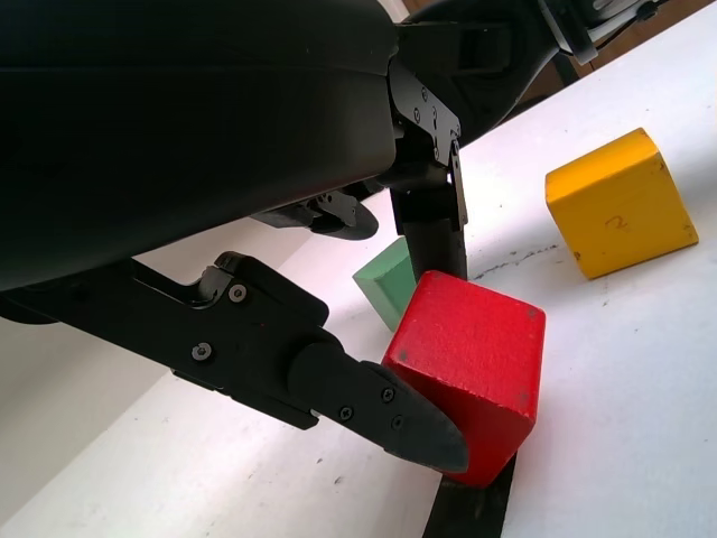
(1) What is the distance between the camera and the spot at pixel x=580, y=214? Measure in cm. Digits only.
Solution: 18.1
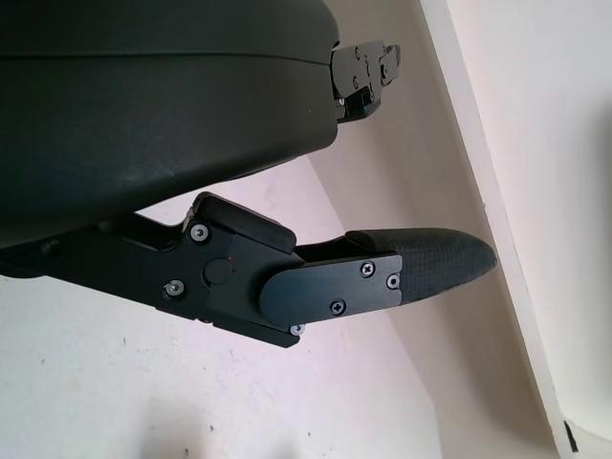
(2) What is the distance between the camera and the spot at pixel x=124, y=306? Measure in cm. Digits only.
Solution: 20.4
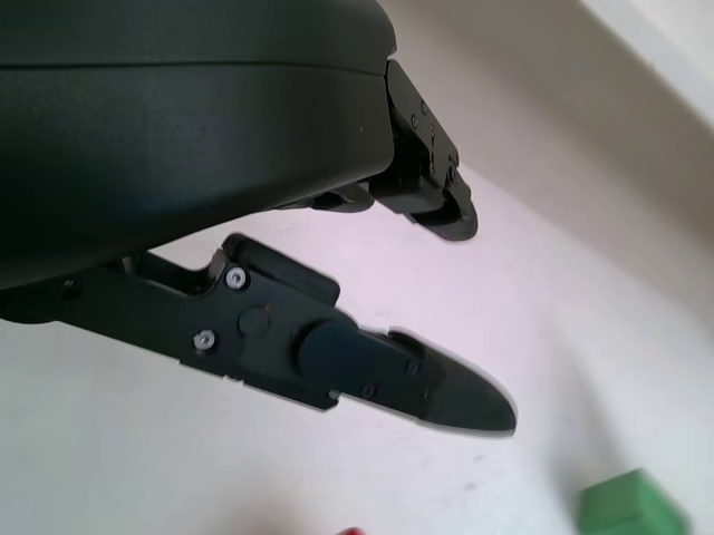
(3) What is the distance between the camera and the spot at pixel x=160, y=480? Measure in cm. Digits only.
Solution: 19.1
